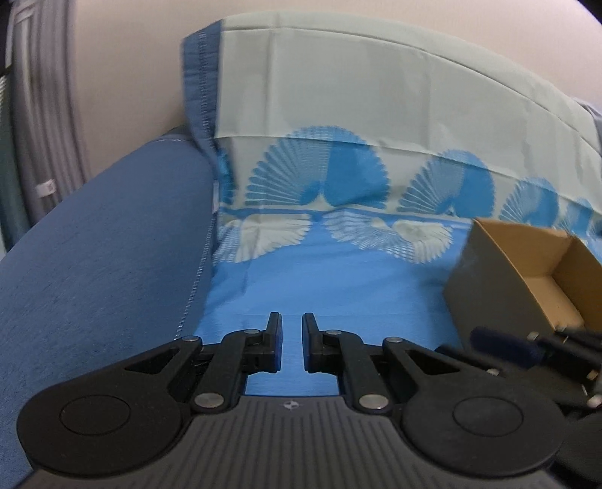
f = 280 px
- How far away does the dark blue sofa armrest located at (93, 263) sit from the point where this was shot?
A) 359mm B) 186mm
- B)
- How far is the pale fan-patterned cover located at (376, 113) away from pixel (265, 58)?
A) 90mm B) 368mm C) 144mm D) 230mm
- D)
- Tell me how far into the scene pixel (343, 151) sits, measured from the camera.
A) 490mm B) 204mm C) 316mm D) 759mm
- A)
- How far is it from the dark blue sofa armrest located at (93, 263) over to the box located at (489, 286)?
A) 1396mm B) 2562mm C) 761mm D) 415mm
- D)
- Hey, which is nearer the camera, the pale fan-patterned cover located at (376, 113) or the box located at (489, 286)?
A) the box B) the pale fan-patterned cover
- A)
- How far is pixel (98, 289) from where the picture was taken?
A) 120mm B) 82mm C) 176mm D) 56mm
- C)
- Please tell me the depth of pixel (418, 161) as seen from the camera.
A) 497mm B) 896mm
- A)
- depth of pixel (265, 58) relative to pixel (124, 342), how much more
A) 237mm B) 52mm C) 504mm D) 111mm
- A)
